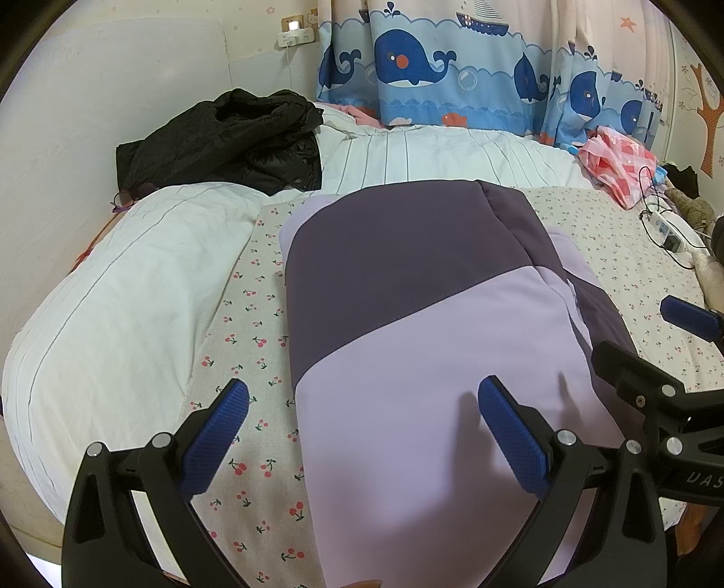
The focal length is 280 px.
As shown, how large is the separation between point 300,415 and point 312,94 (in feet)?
3.86

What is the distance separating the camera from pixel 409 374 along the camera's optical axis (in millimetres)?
138

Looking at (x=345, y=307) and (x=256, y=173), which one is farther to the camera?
(x=256, y=173)

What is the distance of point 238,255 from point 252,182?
0.851 feet

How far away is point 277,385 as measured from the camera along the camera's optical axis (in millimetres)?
273

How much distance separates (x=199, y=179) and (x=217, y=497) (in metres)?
0.59

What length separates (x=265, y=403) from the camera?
25.6 centimetres

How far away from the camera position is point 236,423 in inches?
3.74

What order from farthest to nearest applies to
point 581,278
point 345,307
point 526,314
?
point 581,278 > point 345,307 > point 526,314

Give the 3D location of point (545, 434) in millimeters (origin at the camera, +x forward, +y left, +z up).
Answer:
(65, -56, -40)

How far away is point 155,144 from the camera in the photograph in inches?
17.16

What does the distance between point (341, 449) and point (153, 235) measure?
0.39m

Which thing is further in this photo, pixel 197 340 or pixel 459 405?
pixel 197 340

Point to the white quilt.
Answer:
(118, 308)

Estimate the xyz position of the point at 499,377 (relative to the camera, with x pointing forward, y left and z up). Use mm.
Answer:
(124, -68, -37)

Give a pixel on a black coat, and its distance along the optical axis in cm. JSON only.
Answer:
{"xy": [226, 136], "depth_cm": 45.6}

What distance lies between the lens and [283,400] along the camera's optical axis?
10.28 inches

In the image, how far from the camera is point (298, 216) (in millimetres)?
302

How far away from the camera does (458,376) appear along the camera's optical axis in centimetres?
12.9
